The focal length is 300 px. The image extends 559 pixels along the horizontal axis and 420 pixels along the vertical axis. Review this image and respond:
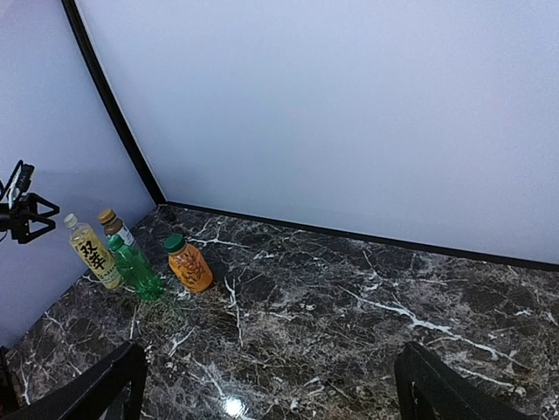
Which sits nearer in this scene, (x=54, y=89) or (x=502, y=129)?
(x=502, y=129)

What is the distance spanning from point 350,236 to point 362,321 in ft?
0.65

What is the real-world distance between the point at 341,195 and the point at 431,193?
0.567 feet

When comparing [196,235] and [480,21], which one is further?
[196,235]

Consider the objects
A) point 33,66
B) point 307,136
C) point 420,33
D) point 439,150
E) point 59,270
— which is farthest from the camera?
point 59,270

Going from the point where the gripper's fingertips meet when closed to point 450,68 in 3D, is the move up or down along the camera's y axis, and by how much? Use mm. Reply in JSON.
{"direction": "up", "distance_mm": 239}

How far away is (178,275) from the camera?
538 mm

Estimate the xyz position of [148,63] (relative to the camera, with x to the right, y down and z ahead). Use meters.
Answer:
(-0.296, -0.353, 0.618)

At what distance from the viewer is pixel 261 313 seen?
1.591 feet

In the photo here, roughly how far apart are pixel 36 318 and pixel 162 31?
0.85 meters

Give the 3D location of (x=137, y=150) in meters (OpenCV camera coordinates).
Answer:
(-0.429, -0.192, 0.884)

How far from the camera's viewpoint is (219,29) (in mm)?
465

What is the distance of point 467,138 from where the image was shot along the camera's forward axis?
356 millimetres

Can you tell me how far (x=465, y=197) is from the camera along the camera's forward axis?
1.349 feet

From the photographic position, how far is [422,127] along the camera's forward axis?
15.37 inches

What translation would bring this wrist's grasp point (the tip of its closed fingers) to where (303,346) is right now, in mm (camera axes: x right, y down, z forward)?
(47, 149, 318)

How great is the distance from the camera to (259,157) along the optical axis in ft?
2.02

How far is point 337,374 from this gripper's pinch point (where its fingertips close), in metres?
0.33

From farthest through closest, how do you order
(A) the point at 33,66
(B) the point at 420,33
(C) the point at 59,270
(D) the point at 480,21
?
(C) the point at 59,270, (A) the point at 33,66, (B) the point at 420,33, (D) the point at 480,21

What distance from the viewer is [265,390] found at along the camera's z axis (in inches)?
14.47

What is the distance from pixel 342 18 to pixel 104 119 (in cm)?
76.1

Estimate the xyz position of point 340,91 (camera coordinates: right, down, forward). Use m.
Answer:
(0.107, -0.185, 0.430)

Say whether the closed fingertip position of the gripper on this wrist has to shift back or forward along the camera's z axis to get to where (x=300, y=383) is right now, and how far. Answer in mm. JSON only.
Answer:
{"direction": "forward", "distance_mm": 271}

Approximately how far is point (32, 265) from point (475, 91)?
1054mm

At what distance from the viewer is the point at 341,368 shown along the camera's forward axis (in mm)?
364

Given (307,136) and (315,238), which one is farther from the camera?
(315,238)

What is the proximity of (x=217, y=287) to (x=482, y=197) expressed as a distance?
501mm
